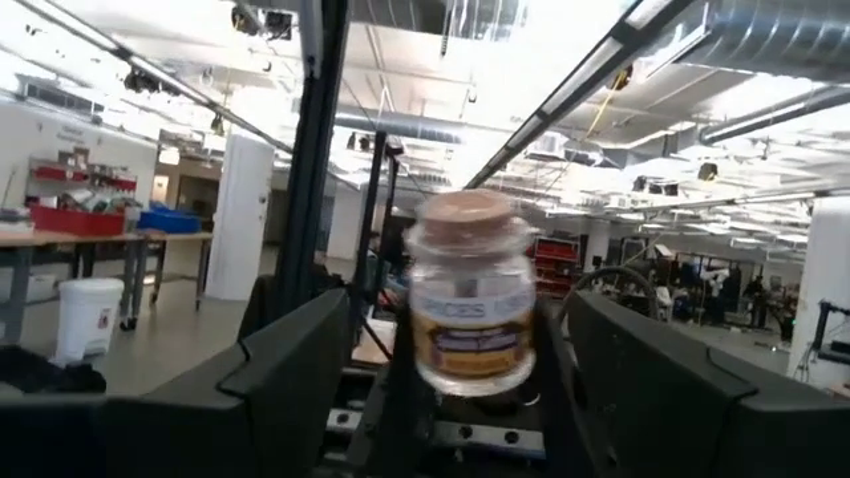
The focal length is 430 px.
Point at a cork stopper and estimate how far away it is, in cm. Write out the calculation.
Pixel: (465, 217)
Endpoints: (422, 224), (513, 210)
Span in pixels = sqrt((513 - 422)**2 + (224 - 210)**2) = 92 px
Real span ~ 2.8 cm
Depth = focal length * real span / span in pixels = 430 * 2.8 / 92 = 13.1 cm
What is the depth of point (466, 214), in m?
0.129
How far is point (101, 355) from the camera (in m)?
3.646
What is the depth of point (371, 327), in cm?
225.8
